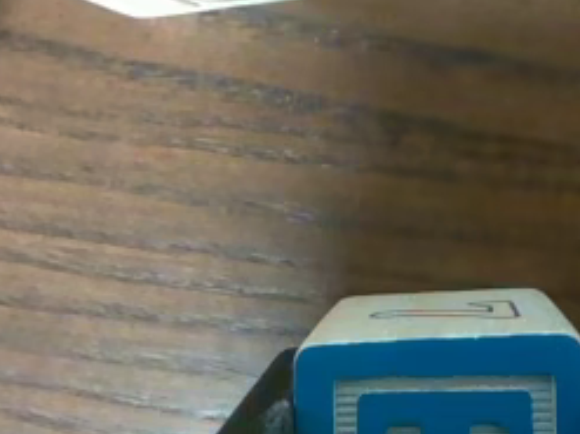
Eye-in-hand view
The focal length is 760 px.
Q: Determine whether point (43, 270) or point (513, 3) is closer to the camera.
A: The nearer to the camera, of point (43, 270) and point (513, 3), is point (513, 3).
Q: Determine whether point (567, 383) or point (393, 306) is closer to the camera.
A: The nearer to the camera, of point (567, 383) and point (393, 306), is point (567, 383).
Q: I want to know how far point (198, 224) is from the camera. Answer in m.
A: Point (198, 224) sits 0.118 metres from the camera.
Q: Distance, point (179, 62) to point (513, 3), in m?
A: The actual distance between point (179, 62) and point (513, 3) is close to 0.050 metres.
